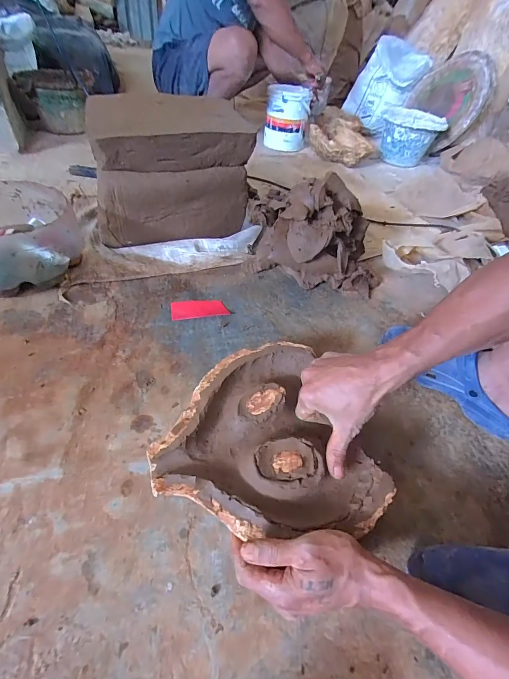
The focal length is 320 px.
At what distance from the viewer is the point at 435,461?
18.92 inches

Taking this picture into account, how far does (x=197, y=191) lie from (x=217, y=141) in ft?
0.37

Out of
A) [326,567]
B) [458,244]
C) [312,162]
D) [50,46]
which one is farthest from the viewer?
[50,46]

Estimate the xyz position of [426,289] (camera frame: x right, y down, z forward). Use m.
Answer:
(0.410, -0.119, 0.768)

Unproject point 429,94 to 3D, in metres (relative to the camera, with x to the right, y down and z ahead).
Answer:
(0.722, -1.006, 1.329)

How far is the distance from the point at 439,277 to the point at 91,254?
744 mm

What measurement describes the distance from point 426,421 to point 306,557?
329 mm

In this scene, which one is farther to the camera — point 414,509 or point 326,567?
point 414,509

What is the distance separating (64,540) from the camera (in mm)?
367

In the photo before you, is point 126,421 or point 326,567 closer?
point 326,567

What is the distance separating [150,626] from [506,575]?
36.8cm

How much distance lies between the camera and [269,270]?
75.1 cm

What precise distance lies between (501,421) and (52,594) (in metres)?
0.63

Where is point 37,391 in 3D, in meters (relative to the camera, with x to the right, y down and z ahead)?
(-0.327, 0.079, 0.487)

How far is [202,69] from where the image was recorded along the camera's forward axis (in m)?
1.04

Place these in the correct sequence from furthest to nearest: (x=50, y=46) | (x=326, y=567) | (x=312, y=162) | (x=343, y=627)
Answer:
(x=50, y=46) → (x=312, y=162) → (x=343, y=627) → (x=326, y=567)

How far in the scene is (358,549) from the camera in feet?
1.03

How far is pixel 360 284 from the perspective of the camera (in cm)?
72.7

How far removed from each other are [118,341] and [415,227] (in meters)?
0.86

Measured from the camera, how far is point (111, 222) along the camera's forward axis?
2.262ft

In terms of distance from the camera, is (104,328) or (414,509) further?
(104,328)

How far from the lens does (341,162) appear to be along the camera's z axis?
119.2 centimetres

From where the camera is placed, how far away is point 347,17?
1.82m
